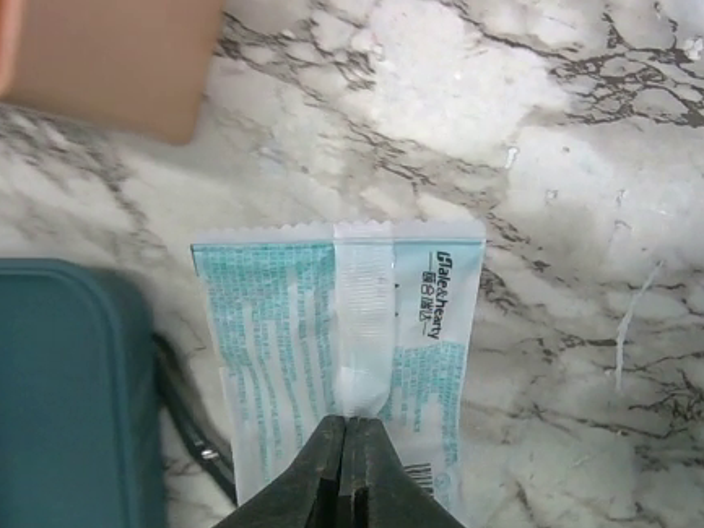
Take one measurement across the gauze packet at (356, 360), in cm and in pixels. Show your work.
Physical span: about 5.4 cm
Edge pixels: (219, 350), (463, 369)
Apparent span = sqrt((463 - 219)^2 + (369 - 350)^2) = 245 px
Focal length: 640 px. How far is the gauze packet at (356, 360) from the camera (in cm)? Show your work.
Distance from the camera = focal length * physical span / apparent span = 640 * 5.4 / 245 = 14.1 cm
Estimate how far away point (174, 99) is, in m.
0.189
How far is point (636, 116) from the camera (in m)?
0.189
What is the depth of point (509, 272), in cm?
20.4
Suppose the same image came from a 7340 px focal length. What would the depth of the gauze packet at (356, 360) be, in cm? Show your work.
Distance from the camera = focal length * physical span / apparent span = 7340 * 5.4 / 245 = 161.8 cm
